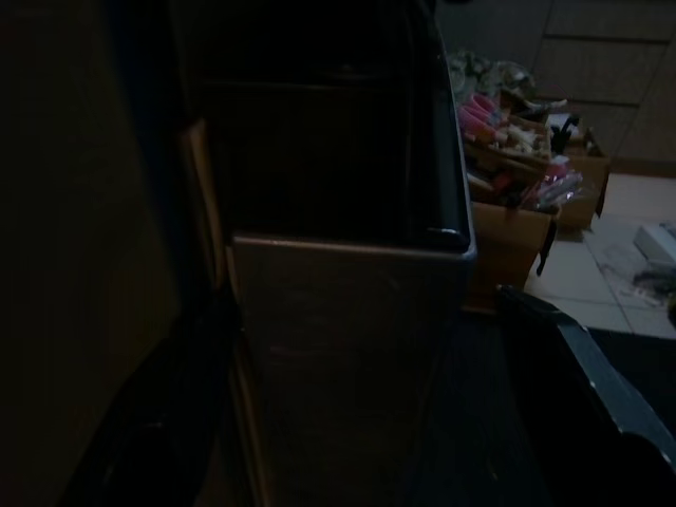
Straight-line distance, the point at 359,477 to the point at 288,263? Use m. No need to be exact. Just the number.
0.08
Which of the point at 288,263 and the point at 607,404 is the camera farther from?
point at 288,263
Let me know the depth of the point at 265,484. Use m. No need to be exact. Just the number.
0.13
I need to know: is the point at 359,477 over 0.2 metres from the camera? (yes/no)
No.
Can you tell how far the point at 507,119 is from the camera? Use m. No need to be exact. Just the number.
1.05
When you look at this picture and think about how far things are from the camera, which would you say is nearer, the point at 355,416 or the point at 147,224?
point at 147,224
